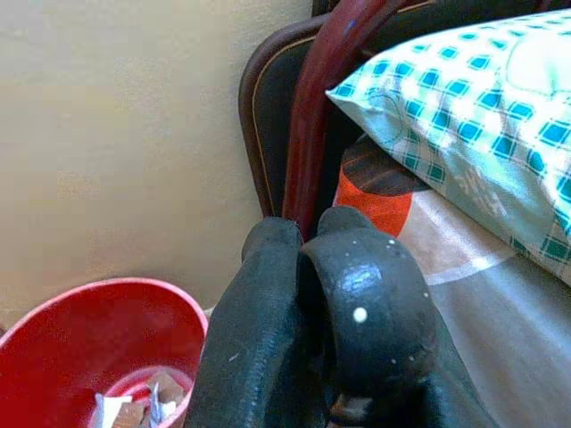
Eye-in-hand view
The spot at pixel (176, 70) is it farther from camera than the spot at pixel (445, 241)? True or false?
true
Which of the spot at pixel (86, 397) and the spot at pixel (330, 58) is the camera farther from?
the spot at pixel (86, 397)
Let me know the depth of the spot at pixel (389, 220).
14.2in
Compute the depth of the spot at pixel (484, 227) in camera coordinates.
11.9in
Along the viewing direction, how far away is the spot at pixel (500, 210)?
10.4in
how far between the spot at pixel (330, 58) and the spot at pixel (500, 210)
8.5in
